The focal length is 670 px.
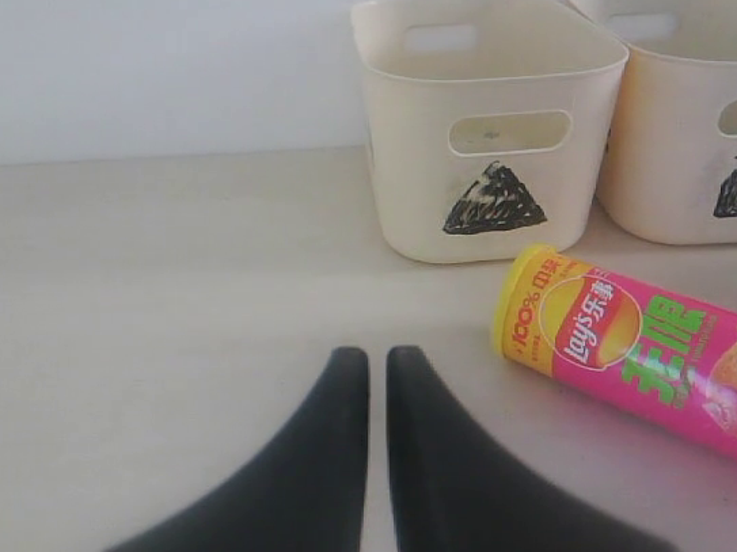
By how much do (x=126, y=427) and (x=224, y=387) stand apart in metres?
0.055

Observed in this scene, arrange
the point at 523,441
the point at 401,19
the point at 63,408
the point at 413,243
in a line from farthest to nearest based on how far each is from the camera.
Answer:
the point at 401,19
the point at 413,243
the point at 63,408
the point at 523,441

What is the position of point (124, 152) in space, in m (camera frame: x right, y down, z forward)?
(-0.247, -0.125, 0.678)

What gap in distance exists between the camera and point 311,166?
650 mm

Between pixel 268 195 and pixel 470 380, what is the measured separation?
0.947ft

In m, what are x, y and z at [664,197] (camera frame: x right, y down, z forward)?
(0.210, -0.056, 0.472)

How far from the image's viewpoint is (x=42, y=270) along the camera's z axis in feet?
1.671

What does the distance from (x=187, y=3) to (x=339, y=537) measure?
2.031 ft

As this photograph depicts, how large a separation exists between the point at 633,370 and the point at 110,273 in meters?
0.367

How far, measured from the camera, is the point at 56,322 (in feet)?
1.489

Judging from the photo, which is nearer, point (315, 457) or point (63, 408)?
point (315, 457)

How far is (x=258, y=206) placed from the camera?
22.94 inches

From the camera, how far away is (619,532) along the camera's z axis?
0.062m

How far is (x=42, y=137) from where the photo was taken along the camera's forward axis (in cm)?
66.3

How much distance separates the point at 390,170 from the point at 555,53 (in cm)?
21.1

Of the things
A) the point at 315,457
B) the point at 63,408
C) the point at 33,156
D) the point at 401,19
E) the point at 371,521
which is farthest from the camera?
the point at 33,156

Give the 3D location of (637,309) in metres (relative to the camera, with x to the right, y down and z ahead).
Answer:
(0.135, 0.017, 0.336)

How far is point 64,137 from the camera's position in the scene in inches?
26.16

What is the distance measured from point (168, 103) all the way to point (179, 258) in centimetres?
21.2

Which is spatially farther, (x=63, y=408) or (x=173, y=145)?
(x=173, y=145)

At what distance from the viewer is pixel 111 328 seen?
1.463 ft

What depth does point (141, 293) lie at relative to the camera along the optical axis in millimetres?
479

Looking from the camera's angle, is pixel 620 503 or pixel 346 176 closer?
pixel 620 503
